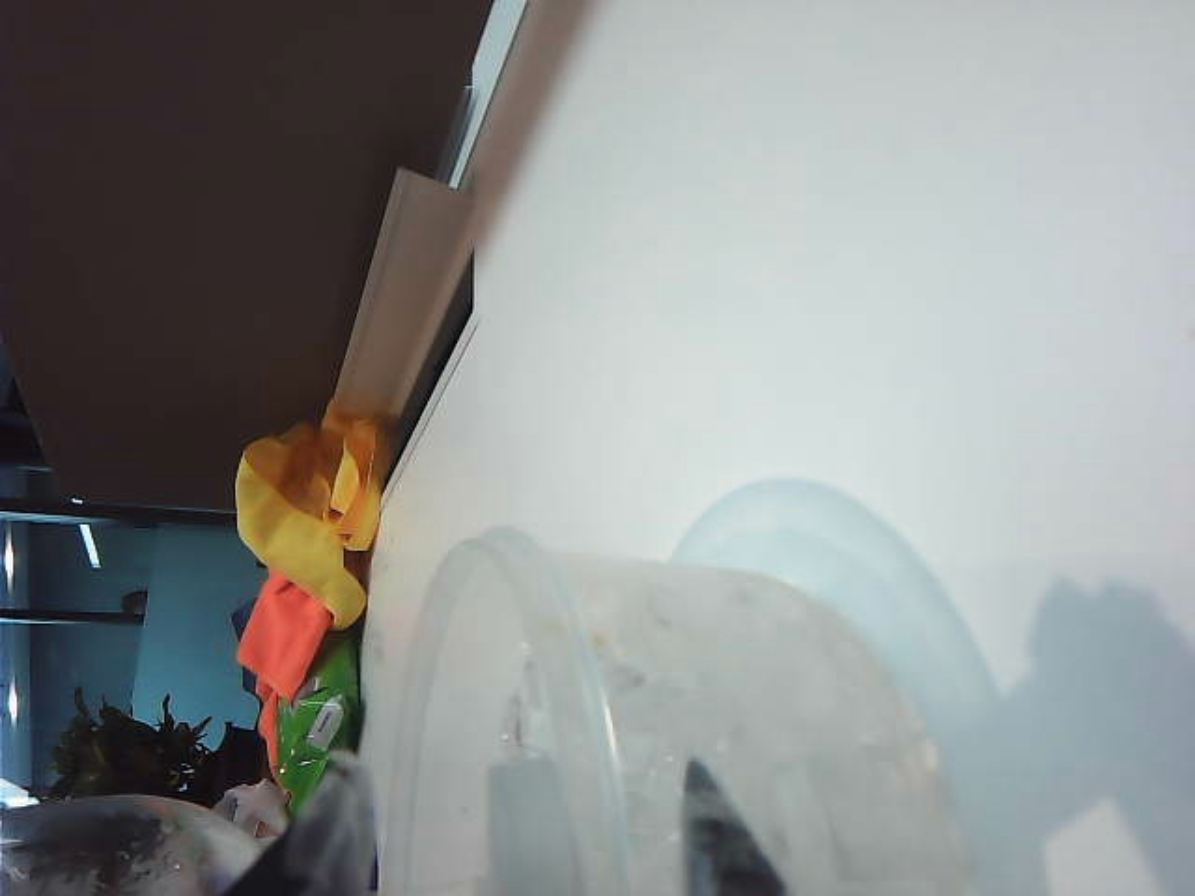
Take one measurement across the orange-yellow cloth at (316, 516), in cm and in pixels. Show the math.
True span ≈ 13.4 cm
Endpoints: (238, 506), (375, 525)
Span in the image = √((375 − 238)² + (525 − 506)²) = 138 px
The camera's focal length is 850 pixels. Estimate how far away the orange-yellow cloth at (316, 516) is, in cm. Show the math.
Depth = focal length × true span / span in the image = 850 × 13.4 / 138 = 82.5 cm
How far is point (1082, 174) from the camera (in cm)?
14.3
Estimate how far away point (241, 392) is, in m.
0.87
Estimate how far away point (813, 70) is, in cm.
22.1
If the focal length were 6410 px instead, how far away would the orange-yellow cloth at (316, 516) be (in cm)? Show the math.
Depth = focal length × true span / span in the image = 6410 × 13.4 / 138 = 622.4 cm
